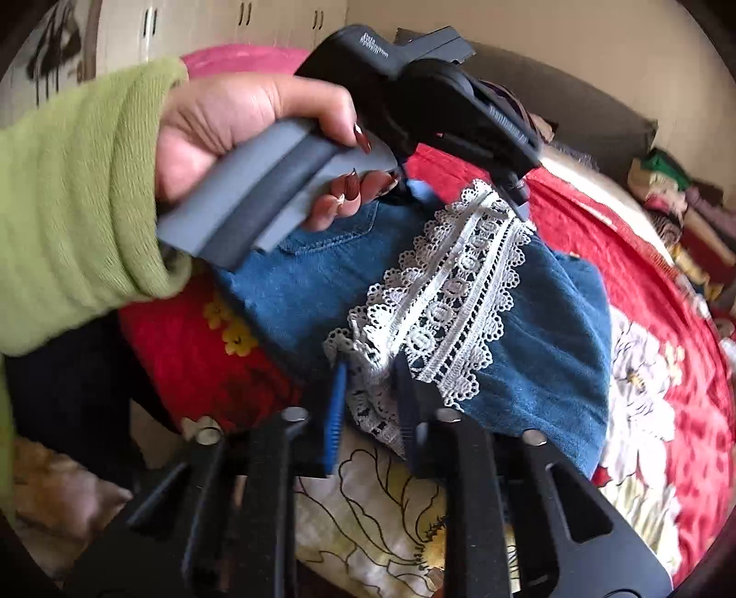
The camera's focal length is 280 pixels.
What's the distance from my viewpoint to the cream floral sheet at (381, 514)? In centimeters, please. Answer 'N/A' if you can't see it. Roughly 9.8 cm
Camera-wise, the spot at pixel (286, 464) or the spot at pixel (277, 313), which is closer? The spot at pixel (286, 464)
More than 10 cm between the camera and the spot at pixel (274, 281)? Yep
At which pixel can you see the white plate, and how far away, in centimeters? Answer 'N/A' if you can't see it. N/A
At what distance from the camera does the pants at (552, 331) appear? In centimeters, please. Answer 'N/A' if you can't see it. Roughly 13.7 cm
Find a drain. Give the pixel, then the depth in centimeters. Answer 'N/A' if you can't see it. N/A
